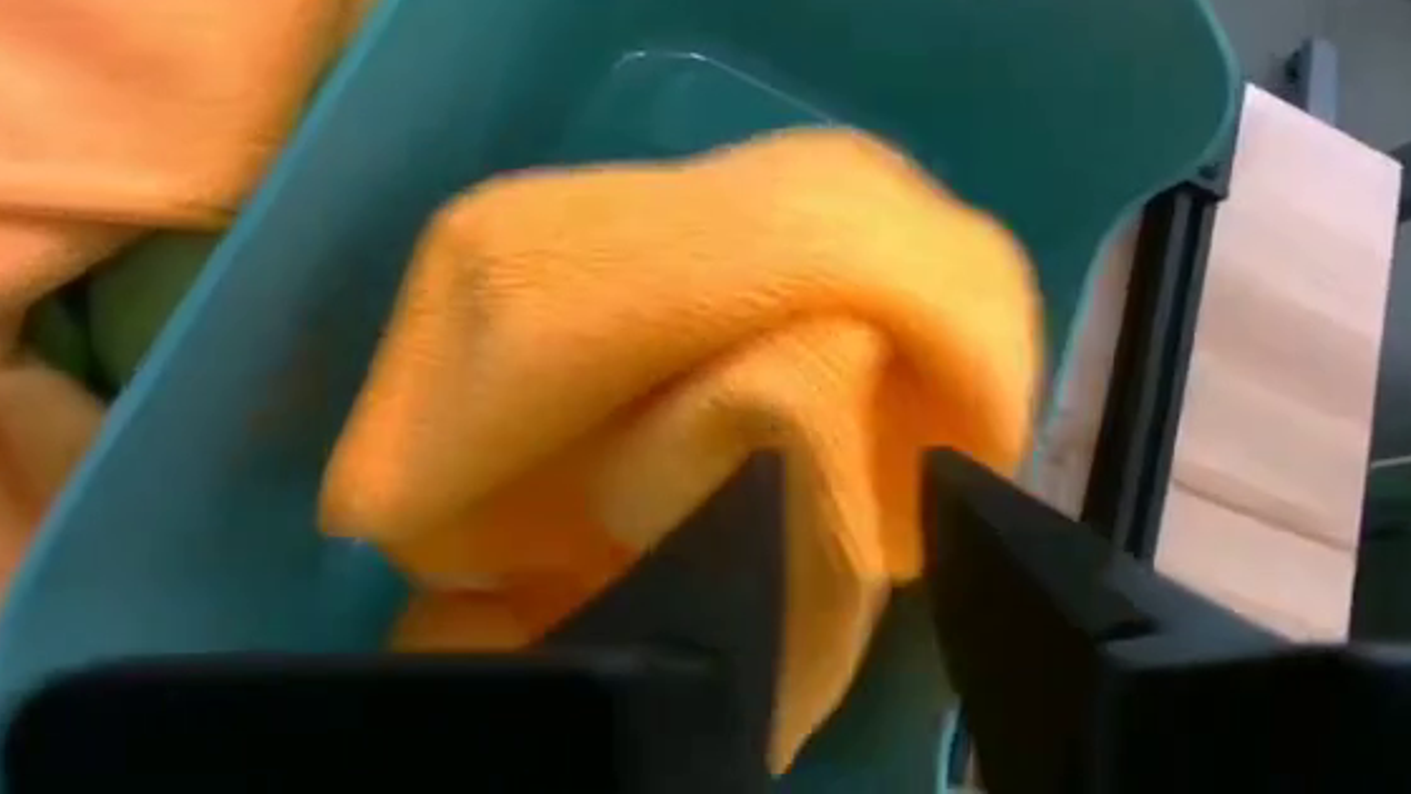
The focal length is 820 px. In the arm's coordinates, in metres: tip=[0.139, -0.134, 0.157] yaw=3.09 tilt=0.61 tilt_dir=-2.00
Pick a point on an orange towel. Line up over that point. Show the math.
Orange towel: pixel (852, 402)
Going straight down, the gripper lands at: (845, 483)
Offset right in the picture ≈ 0.002 m
Offset up in the picture ≈ 0.012 m
Picture right, in the arm's axes = (cos(yaw), sin(yaw)) = (cos(3.09), sin(3.09)) = (-0.999, 0.052)
Picture up, in the arm's axes = (-sin(yaw), cos(yaw)) = (-0.052, -0.999)
Move = offset right * picture right + offset up * picture up = 0.002 * (-0.999, 0.052) + 0.012 * (-0.052, -0.999) = (-0.003, -0.012) m
Goal = tip + move = (0.139, -0.134) + (-0.003, -0.012) = (0.136, -0.146) m
Length of the move = sqrt((-0.003)^2 + (-0.012)^2) = 0.012 m
Already lined up (within 0.02 m)? 0.012 < 0.02, so yes
